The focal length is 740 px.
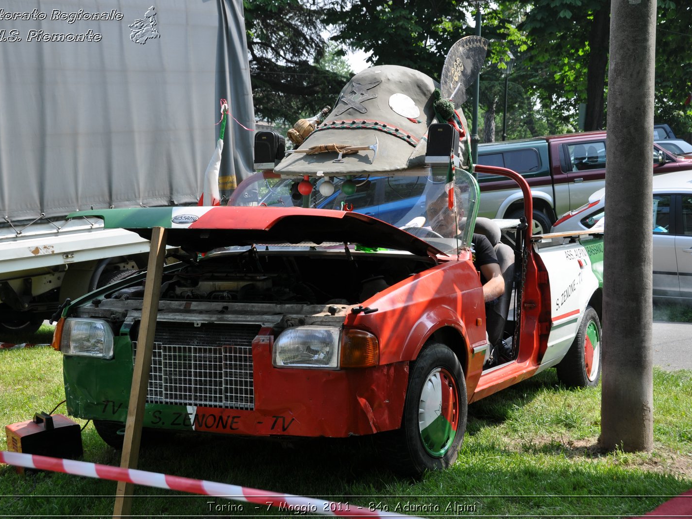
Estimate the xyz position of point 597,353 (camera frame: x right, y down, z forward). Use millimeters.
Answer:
(2319, 866, 6848)

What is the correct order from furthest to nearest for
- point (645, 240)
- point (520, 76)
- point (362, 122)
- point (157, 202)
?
point (520, 76) → point (157, 202) → point (362, 122) → point (645, 240)

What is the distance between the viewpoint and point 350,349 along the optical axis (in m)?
3.70

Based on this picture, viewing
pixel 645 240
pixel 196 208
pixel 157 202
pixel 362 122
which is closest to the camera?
pixel 196 208

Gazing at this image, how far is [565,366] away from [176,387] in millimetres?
3721

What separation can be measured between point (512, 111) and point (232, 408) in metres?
41.9

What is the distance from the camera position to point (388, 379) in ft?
12.6

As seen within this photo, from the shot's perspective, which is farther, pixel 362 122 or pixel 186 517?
pixel 362 122

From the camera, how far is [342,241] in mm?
4641

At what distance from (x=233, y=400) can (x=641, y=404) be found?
2562 mm

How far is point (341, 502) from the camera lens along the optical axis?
396cm

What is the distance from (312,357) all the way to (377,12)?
1802cm

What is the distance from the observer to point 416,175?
537cm

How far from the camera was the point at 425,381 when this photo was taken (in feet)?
13.5

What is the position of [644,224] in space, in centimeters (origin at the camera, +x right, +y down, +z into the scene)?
(186, -22, 461)

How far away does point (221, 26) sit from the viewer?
1045cm

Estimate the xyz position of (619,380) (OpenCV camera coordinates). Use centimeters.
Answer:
(173, 76, 469)

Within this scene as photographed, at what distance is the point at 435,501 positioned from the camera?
3.89m

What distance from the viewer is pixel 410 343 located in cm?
397

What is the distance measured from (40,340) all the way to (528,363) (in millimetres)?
6456

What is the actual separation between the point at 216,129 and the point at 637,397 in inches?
291

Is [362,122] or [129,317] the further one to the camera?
[362,122]

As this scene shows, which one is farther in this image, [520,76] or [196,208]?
[520,76]
